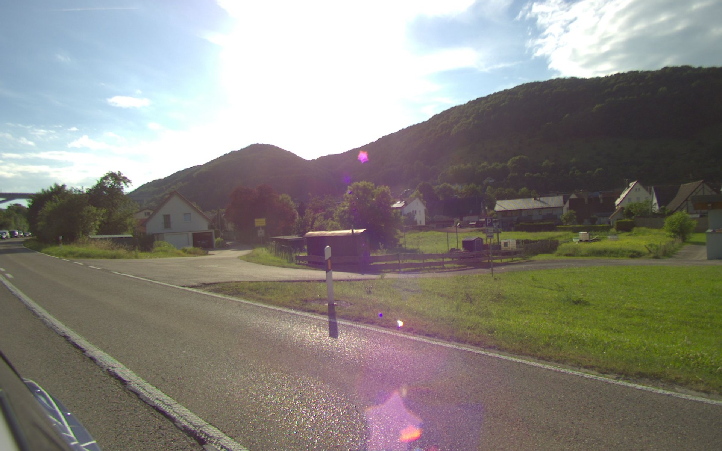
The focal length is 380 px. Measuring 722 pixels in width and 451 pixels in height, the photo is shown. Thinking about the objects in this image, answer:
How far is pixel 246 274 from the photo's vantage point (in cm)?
1408

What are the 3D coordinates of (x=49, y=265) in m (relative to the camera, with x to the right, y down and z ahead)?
(-13.58, 1.77, 16.65)

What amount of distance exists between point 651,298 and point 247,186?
6155cm

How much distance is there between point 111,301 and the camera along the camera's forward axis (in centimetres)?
778

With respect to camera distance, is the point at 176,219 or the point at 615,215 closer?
the point at 176,219

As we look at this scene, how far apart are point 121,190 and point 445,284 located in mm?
41458

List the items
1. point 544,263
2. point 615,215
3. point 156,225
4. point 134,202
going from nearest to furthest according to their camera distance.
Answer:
point 544,263, point 134,202, point 156,225, point 615,215

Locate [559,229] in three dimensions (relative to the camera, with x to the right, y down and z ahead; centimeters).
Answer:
(3895, 95, 7153)

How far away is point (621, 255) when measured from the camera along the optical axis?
3139cm

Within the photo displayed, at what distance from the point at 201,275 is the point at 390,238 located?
117 feet

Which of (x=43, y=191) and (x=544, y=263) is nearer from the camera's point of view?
(x=544, y=263)

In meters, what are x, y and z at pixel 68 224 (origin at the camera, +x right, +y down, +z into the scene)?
(-24.82, 0.06, 32.47)

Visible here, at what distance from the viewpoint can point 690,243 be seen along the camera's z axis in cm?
4486

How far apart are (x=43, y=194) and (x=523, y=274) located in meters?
72.0

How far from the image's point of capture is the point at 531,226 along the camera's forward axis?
74421 mm

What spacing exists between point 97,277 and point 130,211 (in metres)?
34.2

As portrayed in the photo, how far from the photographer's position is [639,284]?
45.1 ft

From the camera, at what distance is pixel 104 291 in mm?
9084

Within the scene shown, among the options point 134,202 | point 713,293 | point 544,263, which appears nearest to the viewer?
point 713,293

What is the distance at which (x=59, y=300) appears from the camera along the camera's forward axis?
8078 mm

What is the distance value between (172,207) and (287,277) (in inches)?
1916

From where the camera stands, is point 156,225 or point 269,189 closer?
point 156,225

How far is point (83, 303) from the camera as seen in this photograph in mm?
7612
